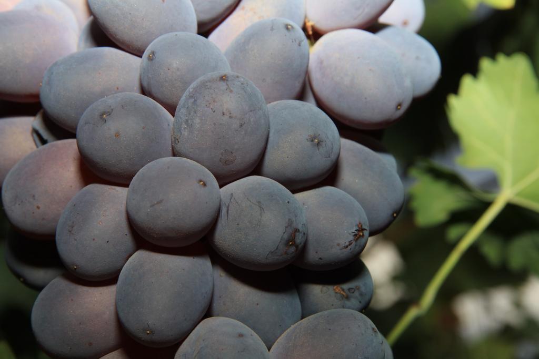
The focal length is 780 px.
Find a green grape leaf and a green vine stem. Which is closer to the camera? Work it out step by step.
Green grape leaf: pixel (438, 194), depth: about 27.5 cm
Green vine stem: pixel (448, 267), depth: about 23.4 cm
Compare the depths: 23.4 < 27.5
Closer: green vine stem
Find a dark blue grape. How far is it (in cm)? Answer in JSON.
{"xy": [222, 125], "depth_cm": 16.5}
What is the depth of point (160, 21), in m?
0.178
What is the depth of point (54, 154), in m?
0.177
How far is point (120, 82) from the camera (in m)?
0.178
